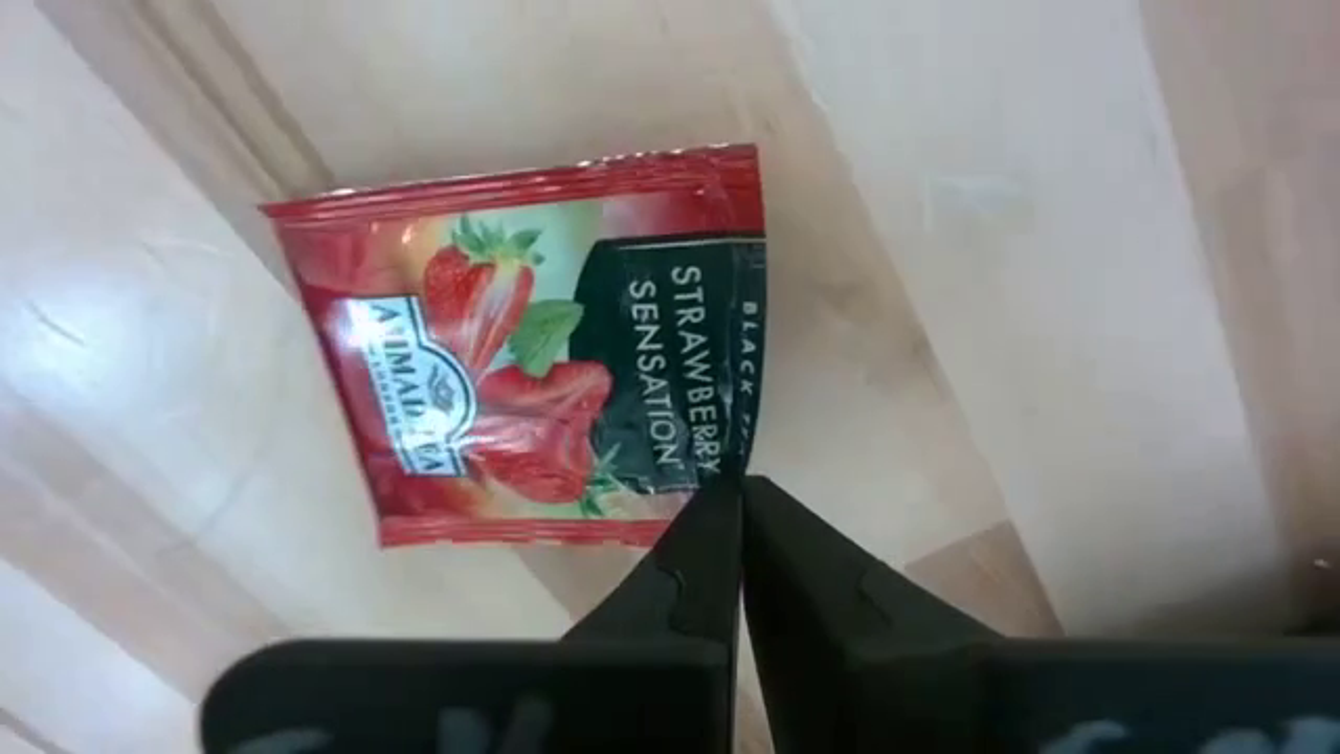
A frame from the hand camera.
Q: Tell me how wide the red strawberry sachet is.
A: 6.8 cm
